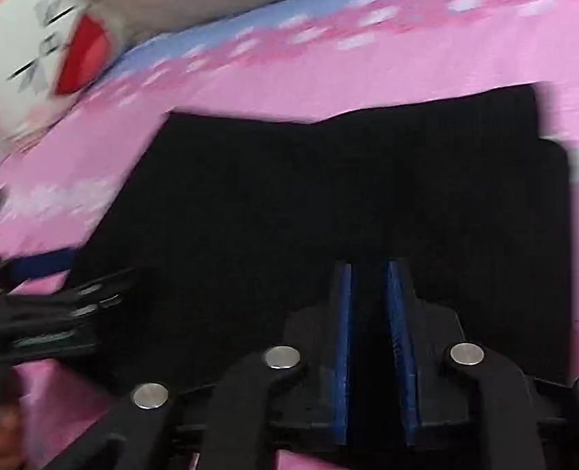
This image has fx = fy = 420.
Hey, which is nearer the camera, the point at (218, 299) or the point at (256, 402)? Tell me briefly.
The point at (256, 402) is nearer the lens.
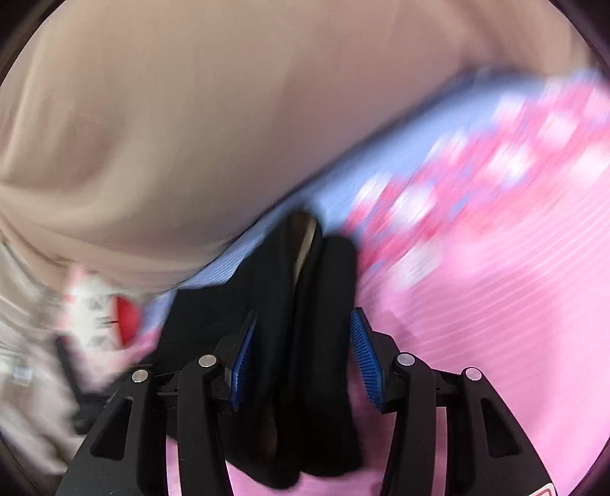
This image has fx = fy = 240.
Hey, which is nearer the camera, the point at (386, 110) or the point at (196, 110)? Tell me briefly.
The point at (196, 110) is nearer the lens.
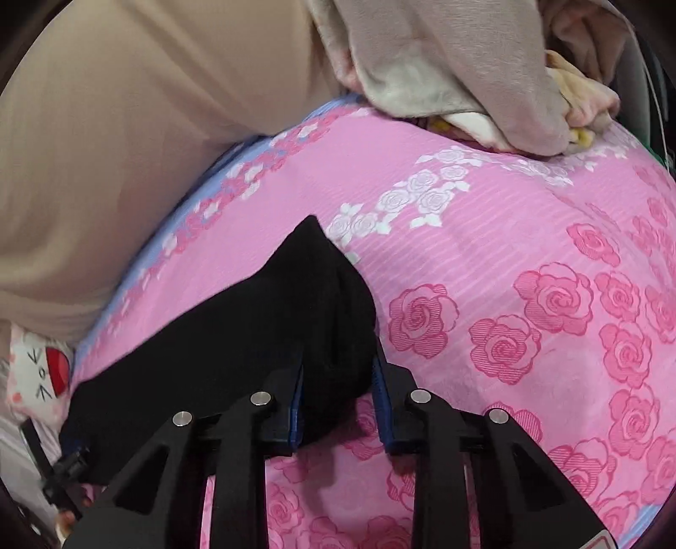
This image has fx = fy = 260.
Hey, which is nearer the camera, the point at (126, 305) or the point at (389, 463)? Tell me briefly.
The point at (389, 463) is nearer the lens.
